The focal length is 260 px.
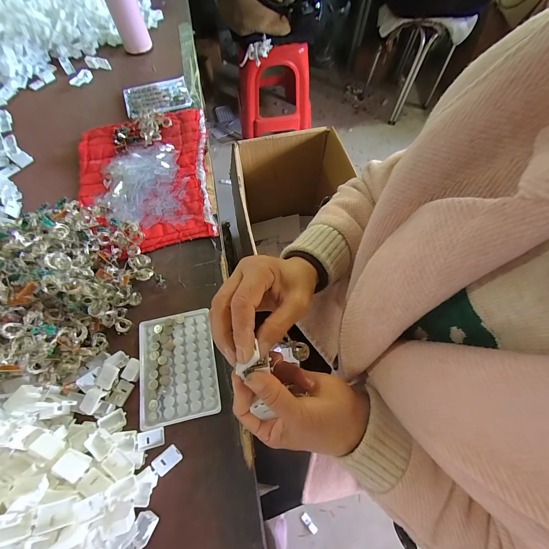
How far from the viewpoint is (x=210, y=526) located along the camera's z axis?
0.28 meters

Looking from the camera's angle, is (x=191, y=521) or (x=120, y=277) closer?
(x=191, y=521)

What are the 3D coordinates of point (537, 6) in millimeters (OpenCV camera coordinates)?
(1124, -1145, 1113)

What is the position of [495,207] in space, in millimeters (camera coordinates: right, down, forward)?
(130, -40, 153)

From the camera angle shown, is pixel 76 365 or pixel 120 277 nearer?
pixel 76 365

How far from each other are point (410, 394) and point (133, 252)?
393 millimetres

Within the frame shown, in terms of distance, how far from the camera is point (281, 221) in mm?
1165

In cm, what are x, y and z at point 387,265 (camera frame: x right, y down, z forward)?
(9.1, -0.7, 20.8)

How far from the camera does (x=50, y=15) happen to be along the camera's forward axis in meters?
0.62

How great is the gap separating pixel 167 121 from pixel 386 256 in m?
0.51

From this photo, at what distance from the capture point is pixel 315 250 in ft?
0.93

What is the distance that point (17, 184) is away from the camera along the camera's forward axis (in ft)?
1.53

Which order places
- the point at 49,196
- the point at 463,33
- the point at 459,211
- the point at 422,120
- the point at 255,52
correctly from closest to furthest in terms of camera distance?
1. the point at 459,211
2. the point at 49,196
3. the point at 255,52
4. the point at 463,33
5. the point at 422,120

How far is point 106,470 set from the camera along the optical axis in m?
0.26

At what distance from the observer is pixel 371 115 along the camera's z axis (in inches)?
63.32

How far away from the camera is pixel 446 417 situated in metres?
0.19

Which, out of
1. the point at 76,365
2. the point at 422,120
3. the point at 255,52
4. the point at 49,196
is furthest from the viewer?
the point at 422,120

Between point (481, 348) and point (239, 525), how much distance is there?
0.29m

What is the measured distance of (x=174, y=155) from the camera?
48.0cm

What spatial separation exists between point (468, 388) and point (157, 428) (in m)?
0.31

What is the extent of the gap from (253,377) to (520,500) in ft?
0.58

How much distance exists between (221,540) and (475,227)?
0.37 m

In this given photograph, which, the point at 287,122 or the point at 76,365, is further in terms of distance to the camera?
the point at 287,122
